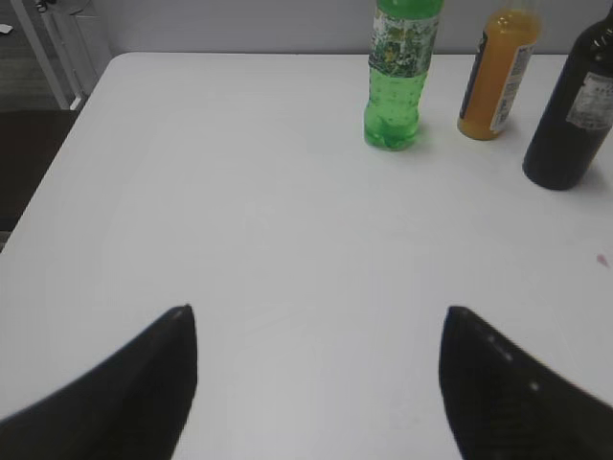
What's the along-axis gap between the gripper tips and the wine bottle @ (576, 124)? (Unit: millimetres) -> 296
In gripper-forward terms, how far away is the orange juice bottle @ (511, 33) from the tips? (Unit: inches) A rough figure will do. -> 14
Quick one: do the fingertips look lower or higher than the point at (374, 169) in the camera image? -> lower
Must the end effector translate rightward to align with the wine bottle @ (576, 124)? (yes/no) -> yes
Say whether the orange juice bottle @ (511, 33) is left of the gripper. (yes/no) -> no
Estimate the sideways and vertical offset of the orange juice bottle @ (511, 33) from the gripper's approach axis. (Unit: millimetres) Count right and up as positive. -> [174, 78]
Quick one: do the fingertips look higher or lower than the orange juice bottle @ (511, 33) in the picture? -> lower
